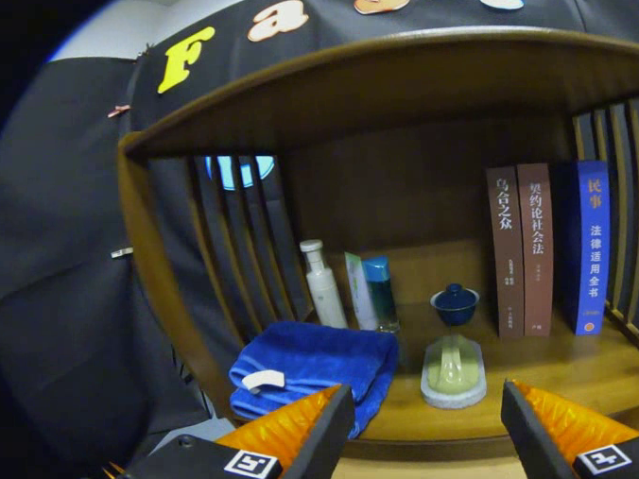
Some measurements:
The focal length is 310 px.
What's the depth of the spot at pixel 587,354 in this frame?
9.6 in
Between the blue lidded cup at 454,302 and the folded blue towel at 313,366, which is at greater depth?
the blue lidded cup
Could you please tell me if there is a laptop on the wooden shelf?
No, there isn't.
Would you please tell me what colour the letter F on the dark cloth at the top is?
The letter F is yellow.
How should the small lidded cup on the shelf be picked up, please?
Please grip it gently around its body and keep it upright so the lid doesn't fall off.
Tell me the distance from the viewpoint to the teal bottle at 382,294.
18.0 in
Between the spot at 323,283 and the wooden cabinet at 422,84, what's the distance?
13.8 in
